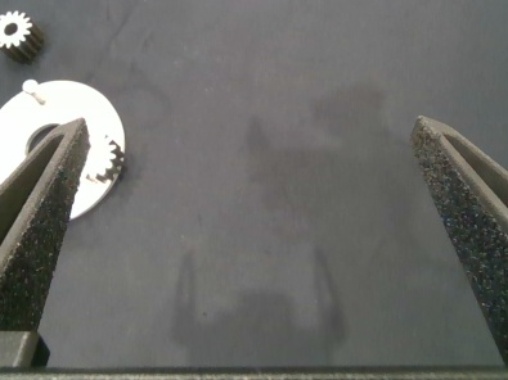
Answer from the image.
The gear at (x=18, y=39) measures 4.8 centimetres across.
